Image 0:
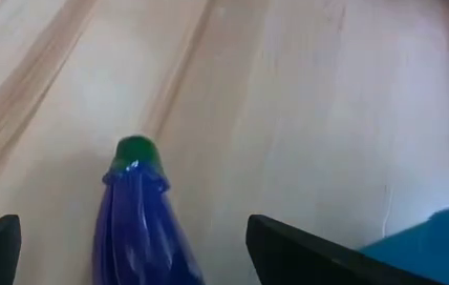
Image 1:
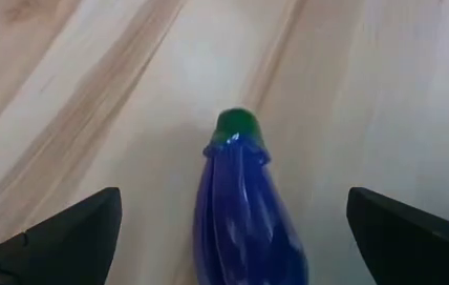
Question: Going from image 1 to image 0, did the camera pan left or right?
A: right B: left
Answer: A

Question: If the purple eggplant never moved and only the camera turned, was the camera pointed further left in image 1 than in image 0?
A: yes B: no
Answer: A

